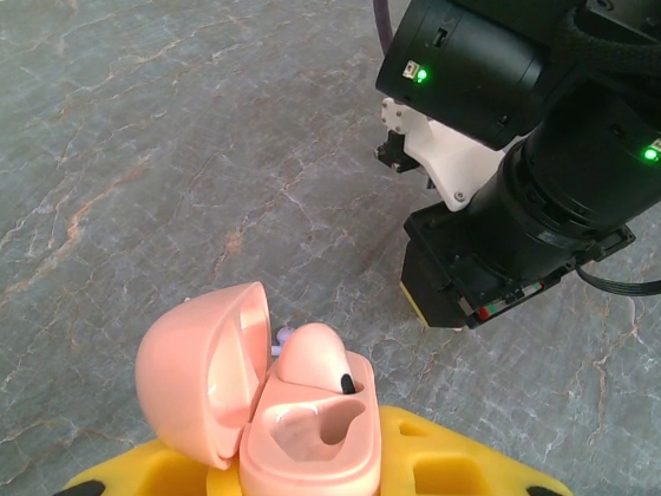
Prompt: For someone standing across from the camera and looking straight back at it, is the seated earbud at (314, 354) to the left or right of the lid?
Response: left

Prompt: To find the lid in the image after spotting the seated earbud at (314, 354), should I look right or left?
Response: left

